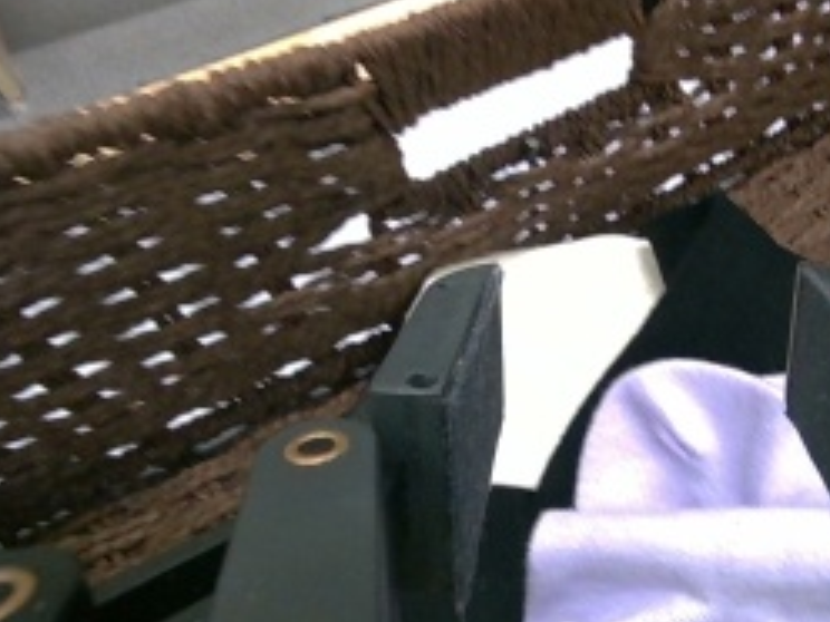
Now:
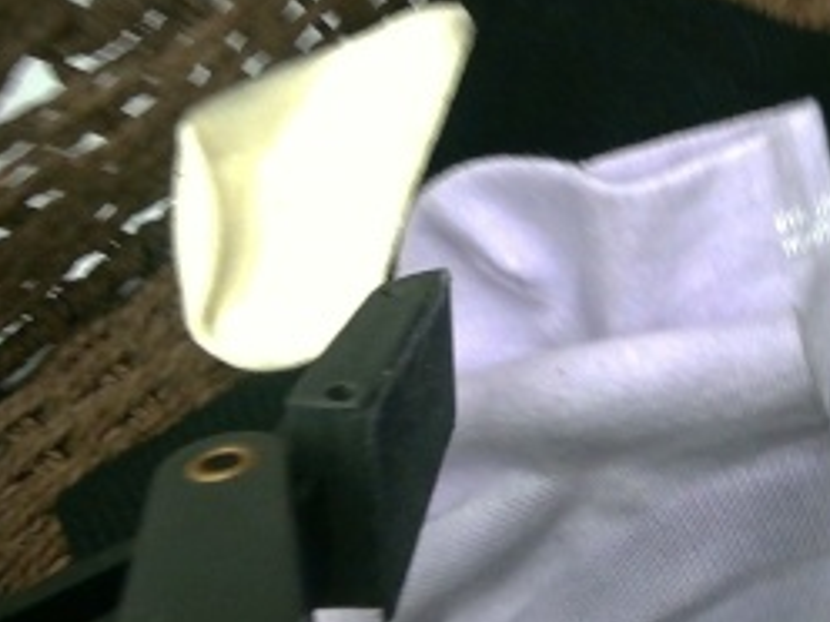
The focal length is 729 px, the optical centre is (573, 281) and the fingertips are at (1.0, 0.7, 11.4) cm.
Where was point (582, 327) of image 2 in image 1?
[736, 497]
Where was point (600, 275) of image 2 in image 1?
[765, 459]
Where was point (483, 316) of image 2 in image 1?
[653, 474]
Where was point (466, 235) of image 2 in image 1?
[656, 409]
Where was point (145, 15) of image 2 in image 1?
[443, 202]
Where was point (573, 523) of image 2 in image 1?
out of view
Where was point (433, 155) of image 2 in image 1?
[631, 349]
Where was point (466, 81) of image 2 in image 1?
[664, 301]
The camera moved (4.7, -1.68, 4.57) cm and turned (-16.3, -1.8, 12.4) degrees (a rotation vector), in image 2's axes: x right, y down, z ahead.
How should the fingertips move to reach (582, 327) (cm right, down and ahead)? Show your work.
Match in image 1: (736, 497)
Lens distortion: small
With the camera's turn undone = (736, 497) rotated by (16.3, 1.8, -12.4) degrees = (774, 245)
Disparity in x = 774 - 582 = 192 px
Pixels from centre = 774 - 573 = 201 px
Depth = (focal length × move right - pixels from centre × move ahead) / disparity = (729 × 4.7 - 201 × 4.57) / 192 = (3426.3 - 918.57) / 192 = 2507.73 / 192 = 13.1 cm
Right of the camera = (x - centre x) × depth / focal length = (582 - 573) × 13.1 / 729 = 0.2 cm
Down from the camera = (y - centre y) × depth / focal length = (327 - 281) × 13.1 / 729 = 0.8 cm
Offset = (right, down, depth) - fingertips = (0.2, 0.8, 13.1) - (1.0, 0.7, 11.4) = (-0.8, 0.1, 1.7) cm
Between the fingers? no
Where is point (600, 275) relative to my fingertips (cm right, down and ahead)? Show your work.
Match in image 1: (765, 459)
Lens distortion: small
With the camera's turn undone = (765, 459) rotated by (16.3, 1.8, -12.4) degrees = (797, 203)
Disparity in x = 797 - 600 = 197 px
Pixels from centre = 797 - 573 = 224 px
Depth = (focal length × move right - pixels from centre × move ahead) / disparity = (729 × 4.7 - 224 × 4.57) / 197 = (3426.3 - 1023.68) / 197 = 2402.62 / 197 = 12.2 cm
Right of the camera = (x - centre x) × depth / focal length = (600 - 573) × 12.2 / 729 = 0.5 cm
Down from the camera = (y - centre y) × depth / focal length = (275 - 281) × 12.2 / 729 = -0.1 cm
Offset = (right, down, depth) - fingertips = (0.5, -0.1, 12.2) - (1.0, 0.7, 11.4) = (-0.5, -0.8, 0.8) cm
Between the fingers? maybe
